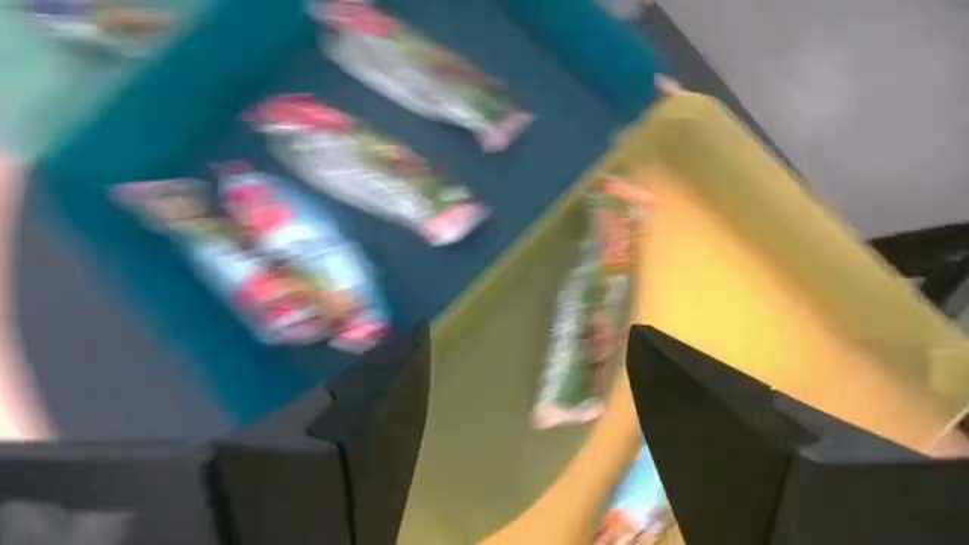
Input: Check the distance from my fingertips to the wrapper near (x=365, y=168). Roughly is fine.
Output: Approx. 7 inches
